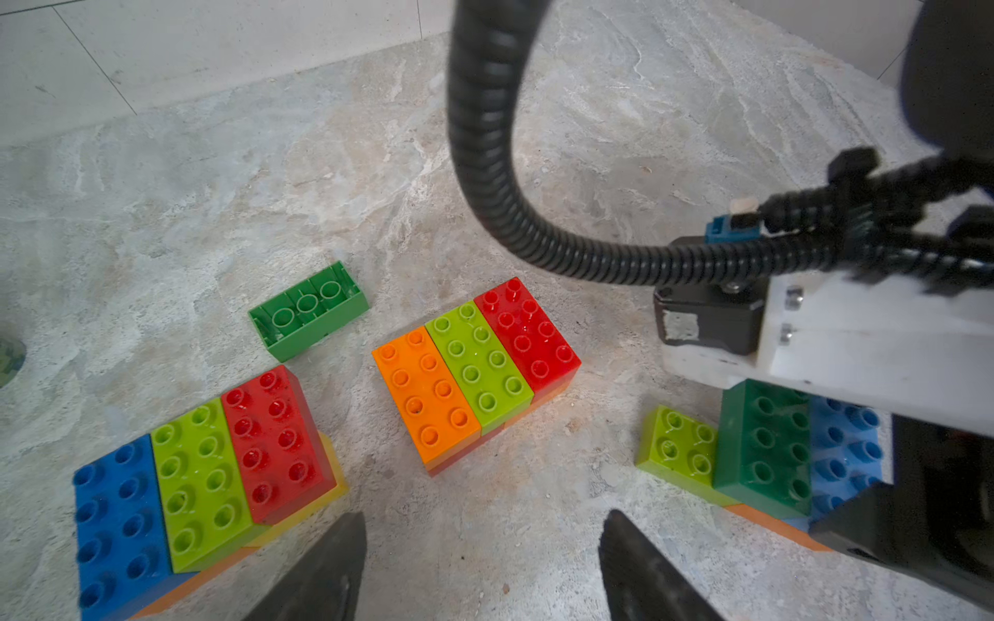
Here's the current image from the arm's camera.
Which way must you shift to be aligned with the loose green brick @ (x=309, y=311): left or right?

left

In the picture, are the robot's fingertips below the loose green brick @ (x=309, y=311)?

yes

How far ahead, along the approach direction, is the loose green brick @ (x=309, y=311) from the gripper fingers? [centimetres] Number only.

13.3

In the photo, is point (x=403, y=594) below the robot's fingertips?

yes

